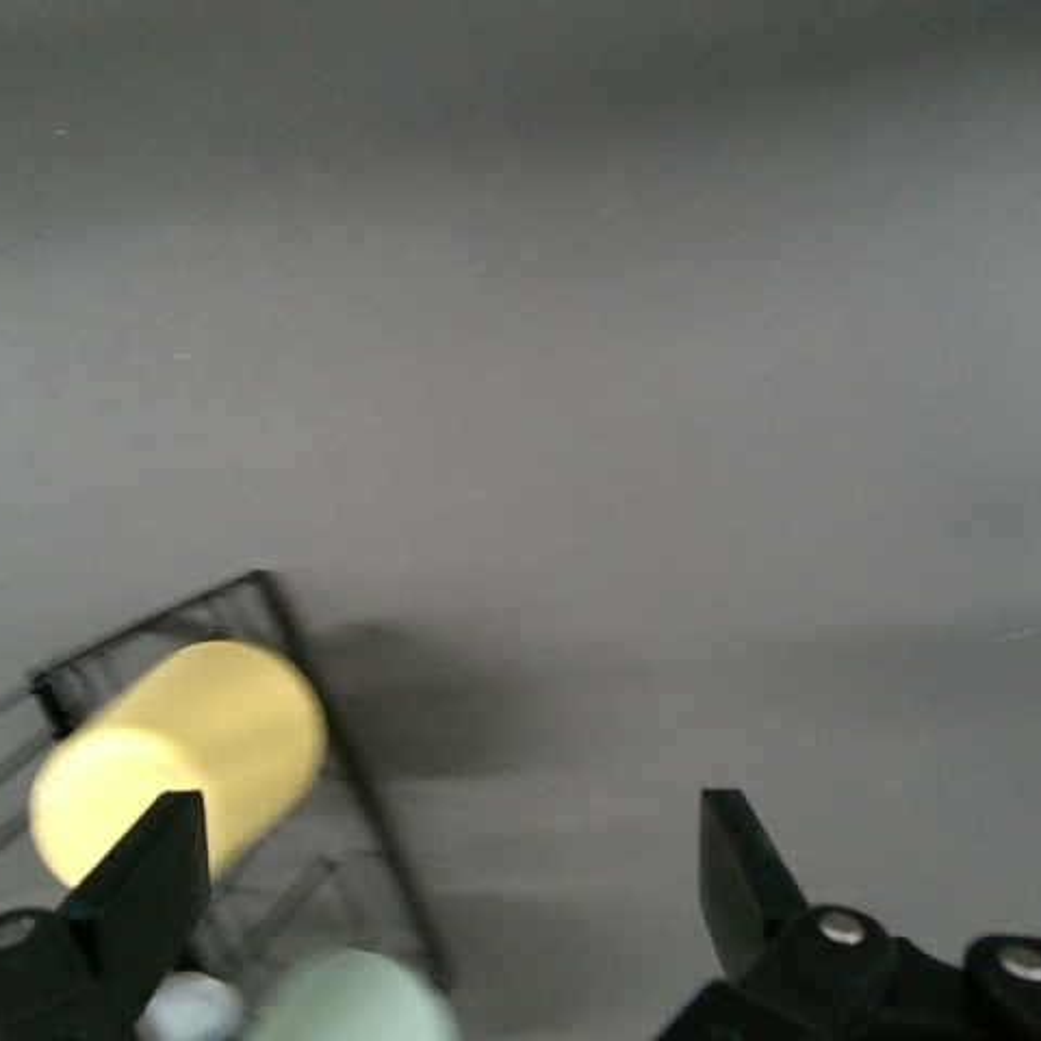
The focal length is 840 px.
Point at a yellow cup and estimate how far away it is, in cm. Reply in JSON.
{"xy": [222, 721], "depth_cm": 27.1}
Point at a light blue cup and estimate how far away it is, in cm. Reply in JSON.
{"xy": [343, 996], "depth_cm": 32.1}
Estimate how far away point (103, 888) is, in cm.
11.8
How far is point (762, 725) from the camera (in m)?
0.376
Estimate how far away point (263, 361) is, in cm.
37.1
